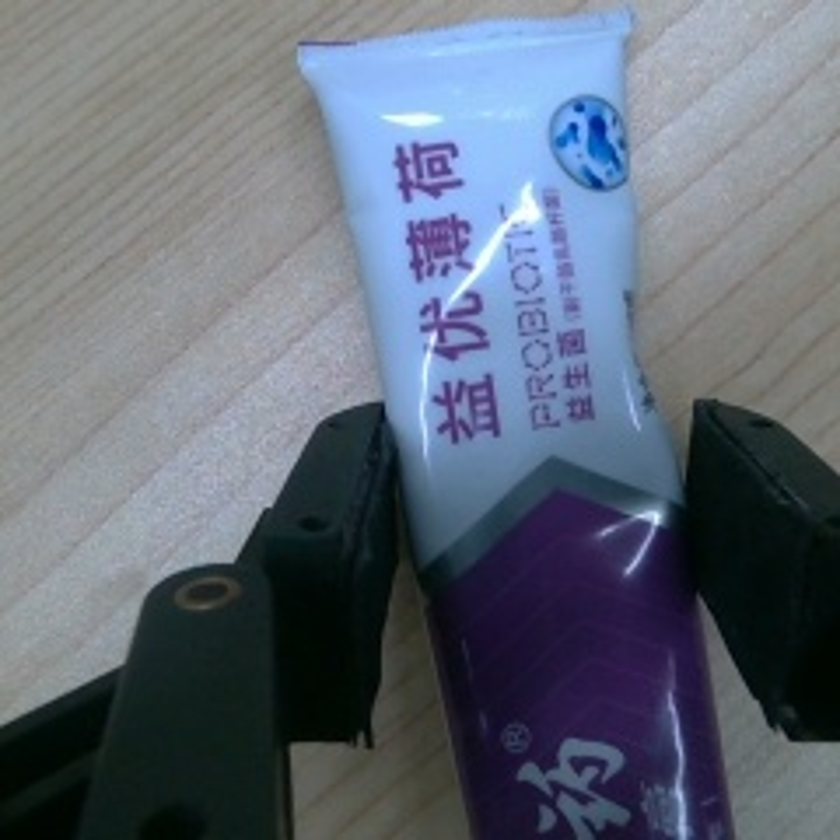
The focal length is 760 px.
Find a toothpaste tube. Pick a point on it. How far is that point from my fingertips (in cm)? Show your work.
Where the fingertips would meet: pixel (527, 470), depth ≈ 11.4 cm
Toothpaste tube: pixel (533, 460), depth ≈ 9.6 cm
Forward = object depth − fingertip depth = 9.6 − 11.4 = -1.8 cm
Right of the fingertips ≈ -0.1 cm
Down from the fingertips ≈ -0.2 cm
Total distance = √(forward² + right² + down²) = √((-1.8)² + (-0.1)² + (-0.2)²) = 1.8 cm
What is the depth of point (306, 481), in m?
0.077
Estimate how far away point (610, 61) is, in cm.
10.2
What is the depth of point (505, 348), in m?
0.095
